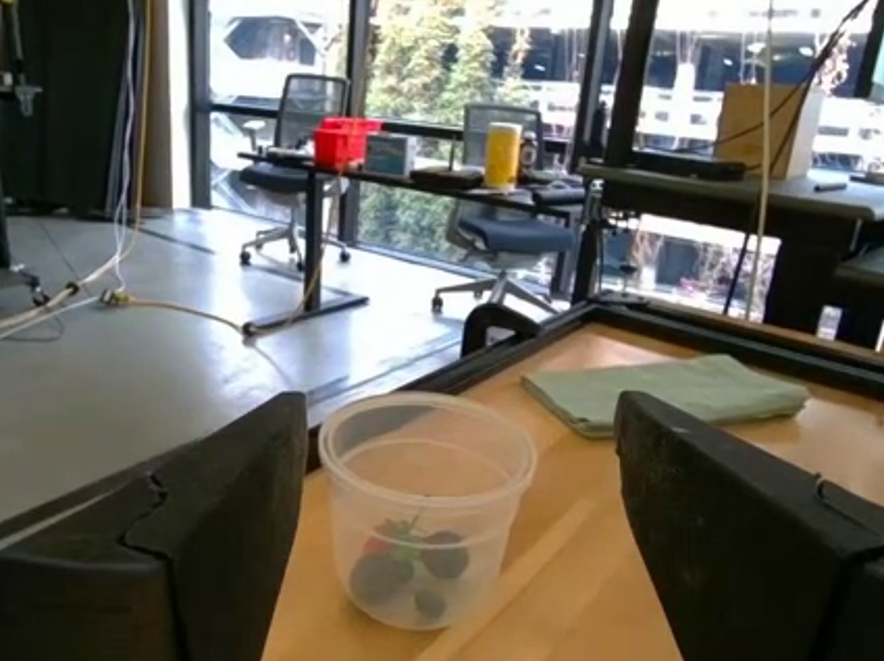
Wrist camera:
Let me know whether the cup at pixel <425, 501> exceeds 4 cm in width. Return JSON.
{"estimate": true}
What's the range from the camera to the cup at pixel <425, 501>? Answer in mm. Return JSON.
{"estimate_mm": 286}
